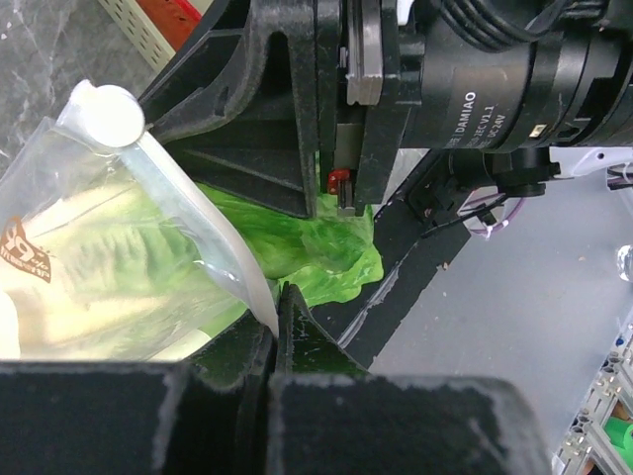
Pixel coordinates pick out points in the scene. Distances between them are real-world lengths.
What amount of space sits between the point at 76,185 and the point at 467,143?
0.130m

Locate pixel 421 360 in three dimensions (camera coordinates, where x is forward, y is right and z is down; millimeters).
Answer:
(545, 133, 156)

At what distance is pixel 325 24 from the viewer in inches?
3.28

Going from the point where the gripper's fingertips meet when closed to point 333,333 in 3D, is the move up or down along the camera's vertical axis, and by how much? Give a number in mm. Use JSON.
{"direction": "down", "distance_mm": 91}

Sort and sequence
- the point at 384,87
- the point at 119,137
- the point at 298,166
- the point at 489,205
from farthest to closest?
the point at 489,205
the point at 298,166
the point at 119,137
the point at 384,87

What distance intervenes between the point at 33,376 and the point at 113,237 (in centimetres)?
13.0

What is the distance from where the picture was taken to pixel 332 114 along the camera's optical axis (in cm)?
10.7

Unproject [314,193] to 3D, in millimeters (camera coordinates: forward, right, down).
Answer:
(147, -1, -15)

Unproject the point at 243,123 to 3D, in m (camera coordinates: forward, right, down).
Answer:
(0.136, -0.023, -0.036)

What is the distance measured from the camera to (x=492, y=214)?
589mm

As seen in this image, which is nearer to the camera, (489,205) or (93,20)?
(93,20)

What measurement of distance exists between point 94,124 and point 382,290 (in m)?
0.428

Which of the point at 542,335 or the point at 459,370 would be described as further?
the point at 542,335

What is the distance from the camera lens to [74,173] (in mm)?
143

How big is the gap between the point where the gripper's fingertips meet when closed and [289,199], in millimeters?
35

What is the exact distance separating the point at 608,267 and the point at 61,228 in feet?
2.754

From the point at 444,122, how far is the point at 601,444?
833 mm

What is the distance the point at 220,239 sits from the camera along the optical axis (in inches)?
5.08

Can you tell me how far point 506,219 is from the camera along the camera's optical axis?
0.608m

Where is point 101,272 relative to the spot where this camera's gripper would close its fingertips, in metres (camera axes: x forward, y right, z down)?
(0.008, -0.069, -0.005)

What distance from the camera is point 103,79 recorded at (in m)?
0.375

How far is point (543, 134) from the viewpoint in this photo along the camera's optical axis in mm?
126

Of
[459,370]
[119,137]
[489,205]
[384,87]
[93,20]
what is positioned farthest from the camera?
[459,370]

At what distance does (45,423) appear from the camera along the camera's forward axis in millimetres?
31

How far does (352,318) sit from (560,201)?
41.2 cm

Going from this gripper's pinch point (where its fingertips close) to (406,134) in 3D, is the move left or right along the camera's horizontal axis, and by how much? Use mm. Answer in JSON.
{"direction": "right", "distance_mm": 37}

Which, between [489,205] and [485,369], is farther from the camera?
[485,369]
